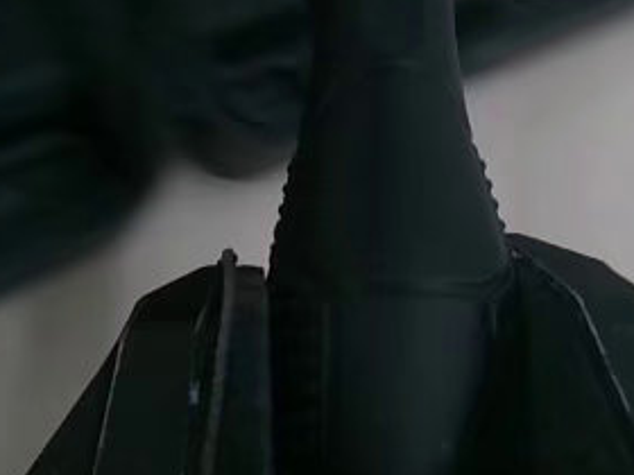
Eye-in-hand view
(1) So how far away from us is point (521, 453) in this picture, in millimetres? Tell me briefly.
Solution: The distance from the camera to point (521, 453) is 80 millimetres.
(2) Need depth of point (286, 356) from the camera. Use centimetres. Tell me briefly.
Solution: Point (286, 356) is at a depth of 8.0 centimetres.
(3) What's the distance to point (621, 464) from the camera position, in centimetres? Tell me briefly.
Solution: The z-distance from the camera to point (621, 464) is 6.2 centimetres.
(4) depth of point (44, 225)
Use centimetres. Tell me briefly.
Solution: In camera coordinates, point (44, 225) has a depth of 17.2 centimetres.
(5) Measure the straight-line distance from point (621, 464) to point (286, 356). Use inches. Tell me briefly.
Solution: From point (621, 464) to point (286, 356) it is 1.2 inches.
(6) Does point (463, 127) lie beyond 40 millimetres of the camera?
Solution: Yes.
